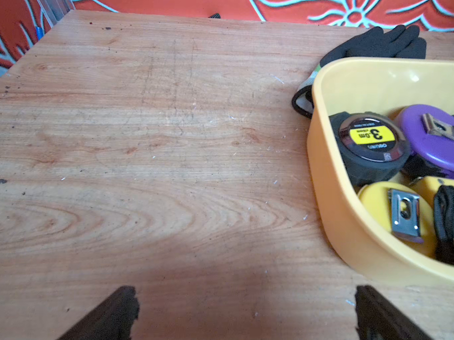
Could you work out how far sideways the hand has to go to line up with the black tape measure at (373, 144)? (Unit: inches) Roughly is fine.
4 in to the right

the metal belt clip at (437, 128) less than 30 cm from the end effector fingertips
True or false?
true

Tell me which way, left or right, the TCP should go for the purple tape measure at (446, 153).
right

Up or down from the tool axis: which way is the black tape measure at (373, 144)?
up

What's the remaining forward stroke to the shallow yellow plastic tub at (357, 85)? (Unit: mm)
approximately 150 mm

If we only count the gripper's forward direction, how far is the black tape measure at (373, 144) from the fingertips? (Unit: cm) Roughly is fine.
approximately 10 cm

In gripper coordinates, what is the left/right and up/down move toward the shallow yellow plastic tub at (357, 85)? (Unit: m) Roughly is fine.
0.11 m to the right and 0.06 m up

